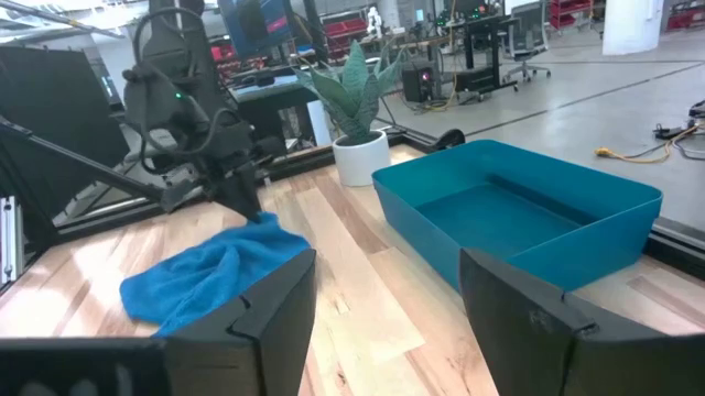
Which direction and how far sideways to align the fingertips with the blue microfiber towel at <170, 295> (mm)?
Left: 219 mm.
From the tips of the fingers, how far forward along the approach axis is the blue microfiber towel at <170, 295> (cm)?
24.9 cm.
